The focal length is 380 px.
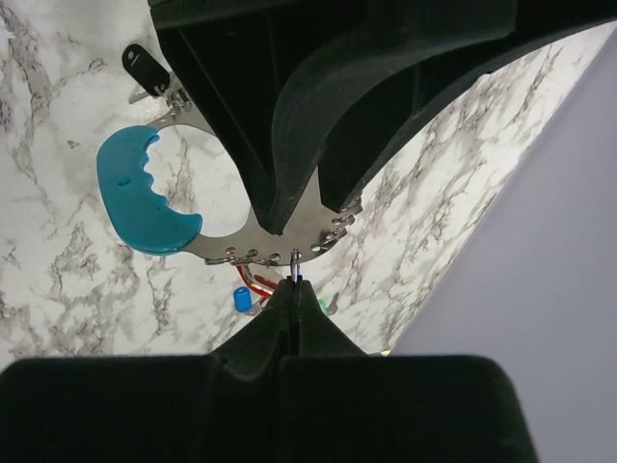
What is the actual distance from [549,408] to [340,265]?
382mm

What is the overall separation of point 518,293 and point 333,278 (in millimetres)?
305

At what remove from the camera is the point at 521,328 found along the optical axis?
0.60m

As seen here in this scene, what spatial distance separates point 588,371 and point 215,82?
0.63 metres

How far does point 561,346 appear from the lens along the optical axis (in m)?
0.55

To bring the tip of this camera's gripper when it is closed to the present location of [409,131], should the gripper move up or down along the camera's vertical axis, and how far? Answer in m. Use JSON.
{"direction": "up", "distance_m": 0.052}

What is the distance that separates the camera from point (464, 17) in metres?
0.04

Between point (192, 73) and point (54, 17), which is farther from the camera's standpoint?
point (54, 17)

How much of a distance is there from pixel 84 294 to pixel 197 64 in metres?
0.38

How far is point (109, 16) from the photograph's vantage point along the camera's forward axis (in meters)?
0.27

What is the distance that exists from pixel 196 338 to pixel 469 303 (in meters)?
0.48

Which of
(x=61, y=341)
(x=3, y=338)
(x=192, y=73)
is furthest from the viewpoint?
(x=61, y=341)

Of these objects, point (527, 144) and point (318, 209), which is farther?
point (527, 144)

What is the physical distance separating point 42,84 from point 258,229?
0.23 meters

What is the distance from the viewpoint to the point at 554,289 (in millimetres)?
560

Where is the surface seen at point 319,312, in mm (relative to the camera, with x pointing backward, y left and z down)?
(-105, -2, 22)

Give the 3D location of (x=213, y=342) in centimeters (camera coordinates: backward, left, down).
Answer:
(-55.6, 14.4, 16.1)

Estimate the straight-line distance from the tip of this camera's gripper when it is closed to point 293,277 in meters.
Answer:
0.007

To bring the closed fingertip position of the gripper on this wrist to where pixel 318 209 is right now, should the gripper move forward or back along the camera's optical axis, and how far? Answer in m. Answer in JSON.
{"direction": "forward", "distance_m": 0.027}

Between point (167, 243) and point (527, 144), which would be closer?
point (167, 243)

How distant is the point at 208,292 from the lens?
484mm

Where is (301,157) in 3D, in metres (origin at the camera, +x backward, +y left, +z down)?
(-0.097, 0.003, -0.019)

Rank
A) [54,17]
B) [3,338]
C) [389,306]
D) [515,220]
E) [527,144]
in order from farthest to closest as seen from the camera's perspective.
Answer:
1. [389,306]
2. [515,220]
3. [527,144]
4. [3,338]
5. [54,17]

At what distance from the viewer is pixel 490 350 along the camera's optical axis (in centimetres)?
65.0

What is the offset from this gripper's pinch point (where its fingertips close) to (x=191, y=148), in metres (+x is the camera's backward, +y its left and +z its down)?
(-0.204, 0.106, -0.100)

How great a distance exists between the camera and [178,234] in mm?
163

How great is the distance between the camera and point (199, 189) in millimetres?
385
